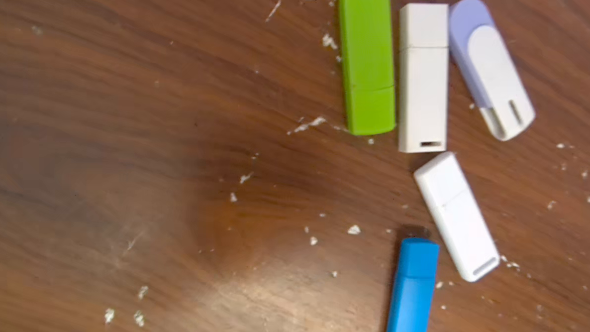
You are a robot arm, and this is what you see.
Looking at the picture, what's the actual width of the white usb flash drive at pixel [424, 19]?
0.8 inches
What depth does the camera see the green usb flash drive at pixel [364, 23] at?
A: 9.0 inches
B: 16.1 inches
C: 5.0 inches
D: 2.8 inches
C
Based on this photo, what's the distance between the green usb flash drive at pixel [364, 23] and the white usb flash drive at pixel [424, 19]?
1.0 inches
